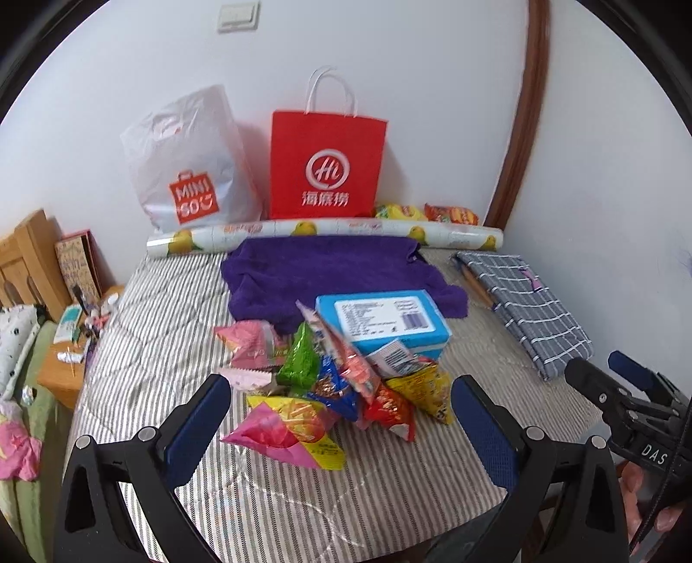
farthest of the spot at [388, 140] and the spot at [380, 490]: the spot at [388, 140]
the spot at [500, 402] camera distance: 0.298 m
depth reading for the spot at [516, 112]: 0.514 m
nearest pick (the spot at [453, 448], the spot at [113, 269]): the spot at [453, 448]
camera depth of the spot at [272, 185]: 0.481 m
